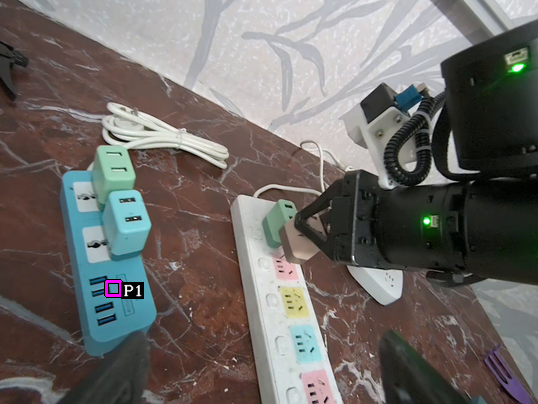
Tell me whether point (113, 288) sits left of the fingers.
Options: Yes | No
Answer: Yes
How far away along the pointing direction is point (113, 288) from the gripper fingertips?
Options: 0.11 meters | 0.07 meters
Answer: 0.11 meters
